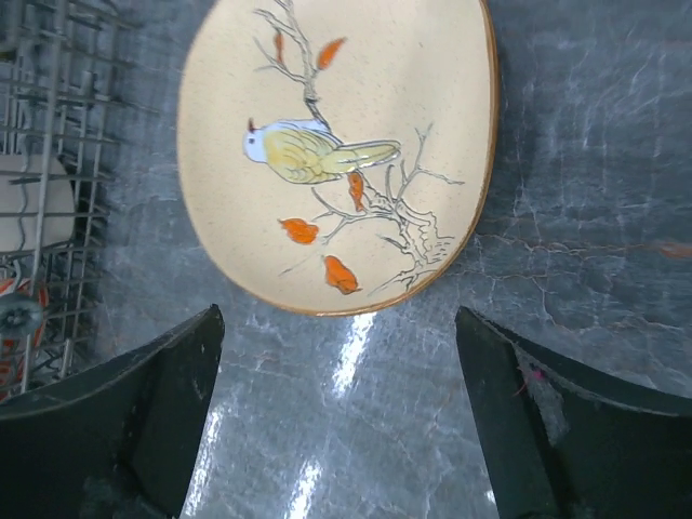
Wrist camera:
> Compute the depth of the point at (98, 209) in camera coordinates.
0.357 meters
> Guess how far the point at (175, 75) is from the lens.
0.305 meters
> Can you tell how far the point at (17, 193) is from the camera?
0.313 meters
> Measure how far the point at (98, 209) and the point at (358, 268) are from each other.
0.256 meters
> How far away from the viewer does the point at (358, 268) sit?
0.228 meters
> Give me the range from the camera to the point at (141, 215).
0.338 meters
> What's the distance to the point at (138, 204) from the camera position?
0.338 meters
